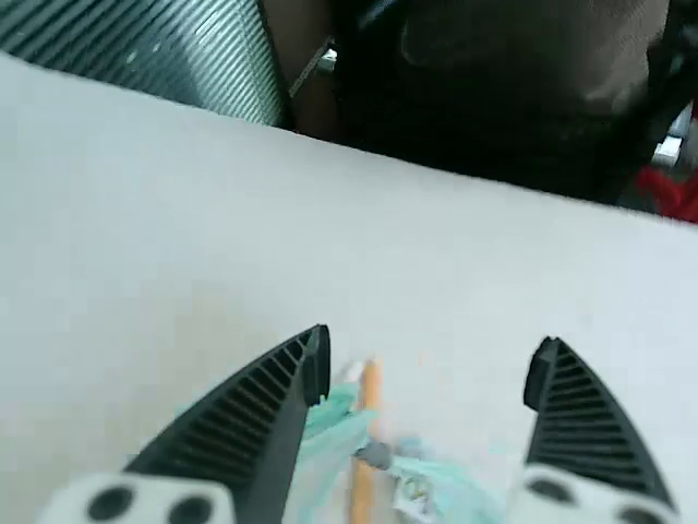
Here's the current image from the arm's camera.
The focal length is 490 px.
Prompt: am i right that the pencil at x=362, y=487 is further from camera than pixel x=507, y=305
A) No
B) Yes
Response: A

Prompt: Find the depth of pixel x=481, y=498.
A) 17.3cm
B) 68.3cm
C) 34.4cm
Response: C

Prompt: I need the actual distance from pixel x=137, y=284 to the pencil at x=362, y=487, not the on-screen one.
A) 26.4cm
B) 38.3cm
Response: A

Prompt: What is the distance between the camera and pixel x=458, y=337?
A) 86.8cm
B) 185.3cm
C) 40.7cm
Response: C

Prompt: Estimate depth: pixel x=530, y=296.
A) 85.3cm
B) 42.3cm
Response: B

